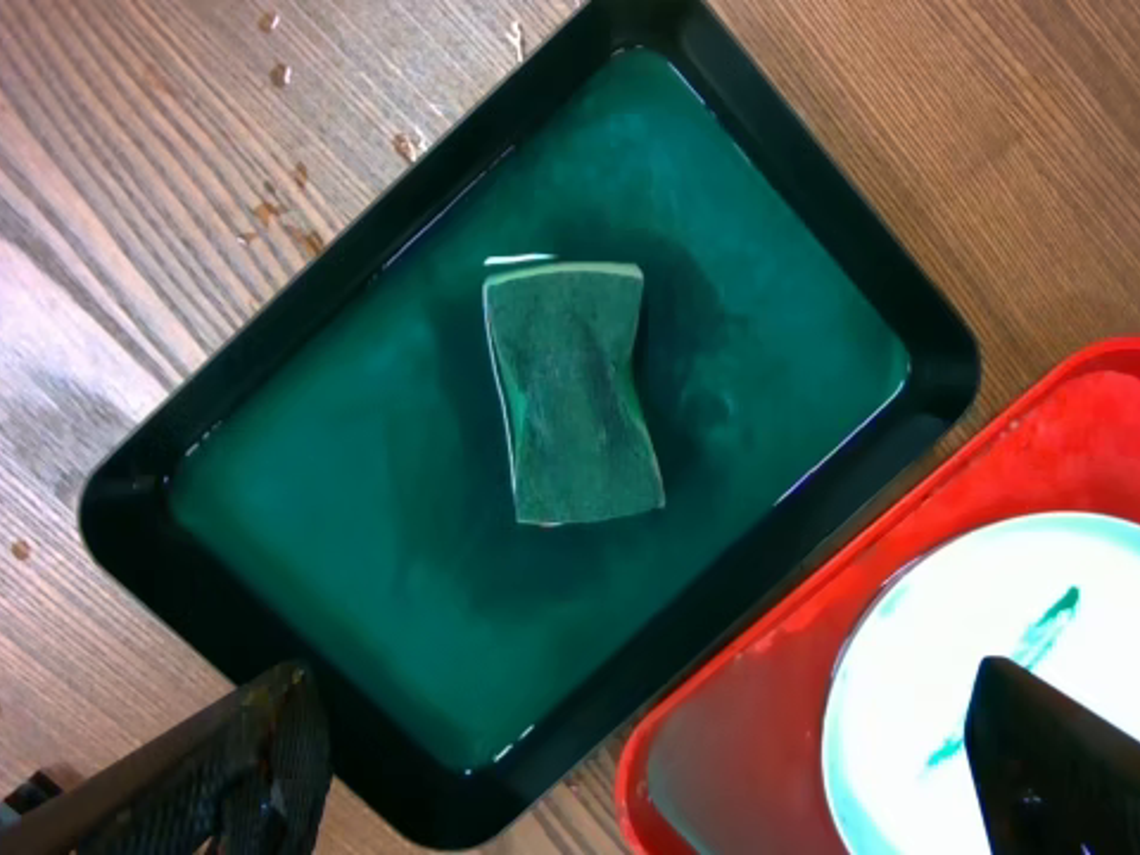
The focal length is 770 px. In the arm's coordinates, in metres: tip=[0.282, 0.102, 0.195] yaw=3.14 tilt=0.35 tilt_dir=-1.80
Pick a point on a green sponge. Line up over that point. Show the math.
Green sponge: pixel (561, 307)
Going straight down, the gripper lands at: (605, 469)
Gap right in the picture: about -0.014 m
Gap up in the picture: about 0.056 m
Picture right, in the arm's axes = (cos(yaw), sin(yaw)) = (cos(3.14), sin(3.14)) = (-1.000, 0.002)
Picture up, in the arm's axes = (-sin(yaw), cos(yaw)) = (-0.002, -1.000)
Move = gap right * picture right + gap up * picture up = -0.014 * (-1.000, 0.002) + 0.056 * (-0.002, -1.000) = (0.014, -0.056) m
New position = tip + move = (0.282, 0.102) + (0.014, -0.056) = (0.296, 0.046) m
Length of the move = sqrt(0.014^2 + (-0.056)^2) = 0.058 m
Lined up before the move (within 0.02 m)? 0.058 >= 0.02, so no
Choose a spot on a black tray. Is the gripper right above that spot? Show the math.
Black tray: pixel (450, 808)
Going straight down, the gripper lands at: (605, 469)
Gap right in the picture: about -0.060 m
Gap up in the picture: about -0.136 m
Picture right, in the arm's axes = (cos(yaw), sin(yaw)) = (cos(3.14), sin(3.14)) = (-1.000, 0.002)
Picture up, in the arm's axes = (-sin(yaw), cos(yaw)) = (-0.002, -1.000)
Move = gap right * picture right + gap up * picture up = -0.060 * (-1.000, 0.002) + (-0.136) * (-0.002, -1.000) = (0.060, 0.136) m
New position = tip + move = (0.282, 0.102) + (0.060, 0.136) = (0.342, 0.238) m
Length of the move = sqrt(0.060^2 + 0.136^2) = 0.149 m
Lined up (within 0.02 m)? 0.149 >= 0.02, so no
